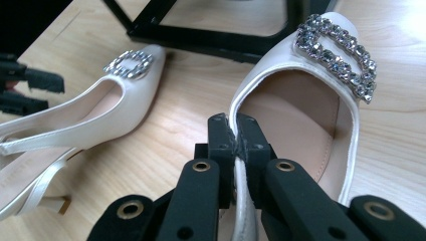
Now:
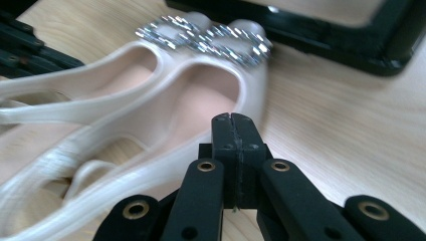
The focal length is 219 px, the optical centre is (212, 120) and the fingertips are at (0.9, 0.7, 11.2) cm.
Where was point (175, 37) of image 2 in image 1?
[134, 68]
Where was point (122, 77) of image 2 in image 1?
[99, 106]
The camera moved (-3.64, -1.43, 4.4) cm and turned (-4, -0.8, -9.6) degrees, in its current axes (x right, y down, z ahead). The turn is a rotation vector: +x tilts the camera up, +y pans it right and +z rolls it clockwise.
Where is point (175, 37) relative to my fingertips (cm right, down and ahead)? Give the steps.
In image 1: (134, 68)
Lens distortion: small
With the camera's turn undone = (134, 68) rotated by (4, 0.8, 9.6) degrees = (147, 40)
Shift in x = 147 - 175 = -28 px
Pixels from centre = 147 - 212 = -65 px
Depth = (focal length * move right - pixels from centre * move ahead) / shift = (219 * (-3.64) - (-65) * 4.4) / (-28) = (-797.16 - (-286)) / (-28) = -511.16 / (-28) = 18.3 cm
Right of the camera = (x - centre x) * depth / focal length = (175 - 212) * 18.3 / 219 = -3.1 cm
Down from the camera = (y - centre y) * depth / focal length = (37 - 120) * 18.3 / 219 = -6.9 cm
From the fingertips = (right, down, depth) - fingertips = (-3.1, -6.9, 18.3) - (0.9, 0.7, 11.2) = (-4.0, -7.6, 7.1) cm
Is that point where the fingertips would close? no
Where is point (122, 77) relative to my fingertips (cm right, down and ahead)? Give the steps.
In image 1: (99, 106)
Lens distortion: small
With the camera's turn undone = (99, 106) rotated by (4, 0.8, 9.6) degrees = (107, 72)
Shift in x = 107 - 122 = -15 px
Pixels from centre = 107 - 212 = -105 px
Depth = (focal length * move right - pixels from centre * move ahead) / shift = (219 * (-3.64) - (-105) * 4.4) / (-15) = (-797.16 - (-462)) / (-15) = -335.16 / (-15) = 22.3 cm
Right of the camera = (x - centre x) * depth / focal length = (122 - 212) * 22.3 / 219 = -9.2 cm
Down from the camera = (y - centre y) * depth / focal length = (77 - 120) * 22.3 / 219 = -4.4 cm
From the fingertips = (right, down, depth) - fingertips = (-9.2, -4.4, 22.3) - (0.9, 0.7, 11.2) = (-10.1, -5.1, 11.1) cm
Is that point where the fingertips would close? no
